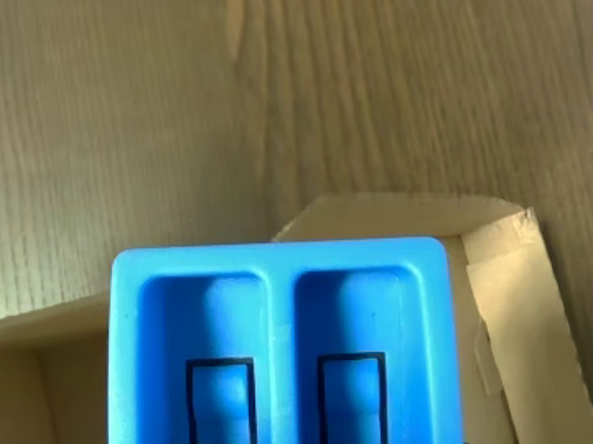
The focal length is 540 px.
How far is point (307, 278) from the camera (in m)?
0.080
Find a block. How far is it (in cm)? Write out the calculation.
Position in the image: (280, 390)
Edges: (109, 423), (460, 411)
Size in the image = sqrt((460 - 109)**2 + (423 - 411)**2) = 351 px
Physical size ~ 4.9 cm
Depth = focal length * physical size / size in the image = 540 * 4.9 / 351 = 7.5 cm
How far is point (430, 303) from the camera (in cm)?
7.7
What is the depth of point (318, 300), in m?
0.083
